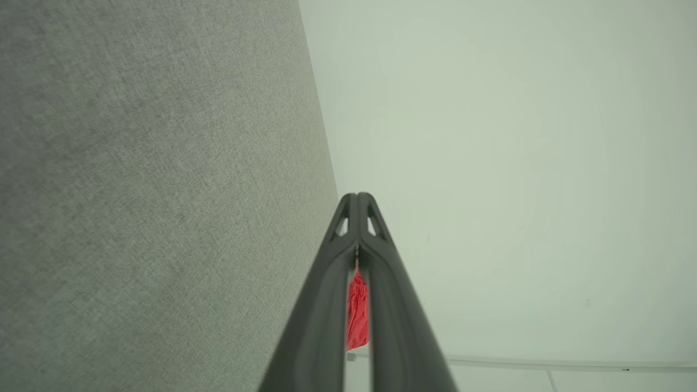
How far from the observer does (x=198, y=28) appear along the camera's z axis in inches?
6.48

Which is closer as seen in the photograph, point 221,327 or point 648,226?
point 221,327

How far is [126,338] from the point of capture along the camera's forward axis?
0.447ft

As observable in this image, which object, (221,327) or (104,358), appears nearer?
(104,358)

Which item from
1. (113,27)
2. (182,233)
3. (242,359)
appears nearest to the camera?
(113,27)

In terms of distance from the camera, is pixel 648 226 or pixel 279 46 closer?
pixel 279 46

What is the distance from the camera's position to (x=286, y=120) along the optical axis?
28.8 cm

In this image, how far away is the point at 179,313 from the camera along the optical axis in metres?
0.166

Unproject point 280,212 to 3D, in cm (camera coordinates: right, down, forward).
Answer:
(-6.9, 1.7, 27.7)

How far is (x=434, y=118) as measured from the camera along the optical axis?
1.786 feet

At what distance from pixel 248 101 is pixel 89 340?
18.1 cm

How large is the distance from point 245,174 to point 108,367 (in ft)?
0.465

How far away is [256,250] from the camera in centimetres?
23.8

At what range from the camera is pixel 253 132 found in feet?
0.742

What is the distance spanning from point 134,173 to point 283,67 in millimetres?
198

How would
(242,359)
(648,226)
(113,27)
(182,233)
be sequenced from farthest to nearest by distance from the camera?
(648,226), (242,359), (182,233), (113,27)

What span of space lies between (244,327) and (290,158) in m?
0.170

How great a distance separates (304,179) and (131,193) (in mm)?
216

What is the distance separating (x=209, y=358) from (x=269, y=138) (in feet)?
0.605

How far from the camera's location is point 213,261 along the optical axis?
0.190 metres

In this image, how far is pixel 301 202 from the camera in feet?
1.082

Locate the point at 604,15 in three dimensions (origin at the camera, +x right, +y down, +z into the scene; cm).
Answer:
(41.4, -29.1, 40.0)

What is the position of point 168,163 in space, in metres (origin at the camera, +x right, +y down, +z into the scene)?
(-0.102, -0.018, 0.150)
